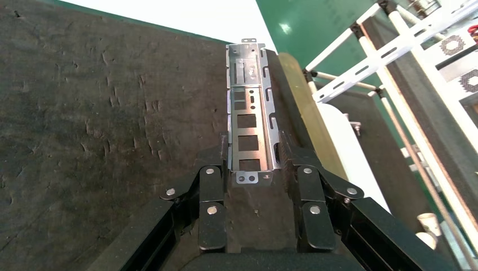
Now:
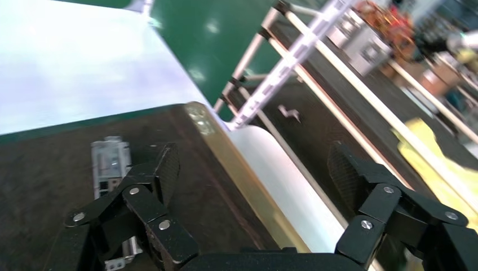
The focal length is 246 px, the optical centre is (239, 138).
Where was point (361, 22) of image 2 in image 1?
[471, 46]
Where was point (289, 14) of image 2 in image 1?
[393, 13]
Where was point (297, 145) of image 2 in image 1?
hidden
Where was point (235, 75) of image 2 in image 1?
[309, 68]
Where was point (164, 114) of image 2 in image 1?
hidden
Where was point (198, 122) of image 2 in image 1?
[288, 73]
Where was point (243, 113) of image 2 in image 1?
[323, 91]
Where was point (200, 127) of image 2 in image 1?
[290, 78]
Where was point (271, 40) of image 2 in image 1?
[362, 37]
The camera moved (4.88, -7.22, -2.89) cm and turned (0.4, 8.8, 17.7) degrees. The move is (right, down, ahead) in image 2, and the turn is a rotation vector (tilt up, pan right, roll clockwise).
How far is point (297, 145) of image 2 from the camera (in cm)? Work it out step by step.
In image 1: hidden, so can't triangulate
Depth: about 118.5 cm
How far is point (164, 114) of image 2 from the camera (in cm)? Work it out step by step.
In image 1: hidden, so can't triangulate
Depth: about 36.2 cm
